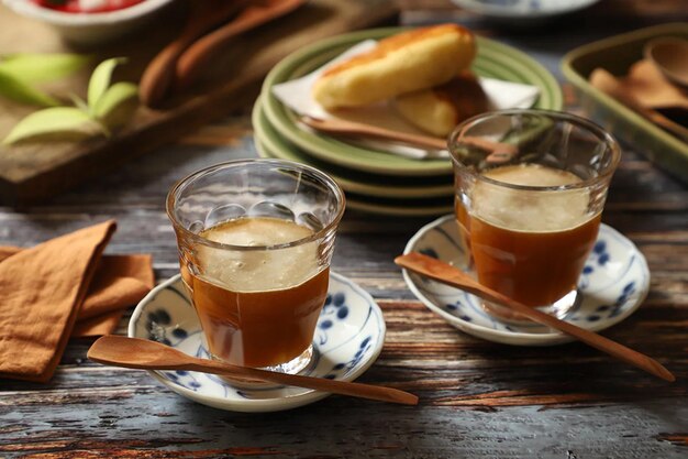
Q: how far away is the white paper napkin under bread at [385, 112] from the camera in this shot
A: 29.7 in.
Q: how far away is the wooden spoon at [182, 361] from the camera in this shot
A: 22.2 in.
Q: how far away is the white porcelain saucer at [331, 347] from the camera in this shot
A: 23.6 in.
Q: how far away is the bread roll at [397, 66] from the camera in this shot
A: 28.7 in.
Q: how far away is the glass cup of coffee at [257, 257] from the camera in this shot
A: 22.2 in.
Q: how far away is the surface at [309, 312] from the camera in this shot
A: 22.8 in.
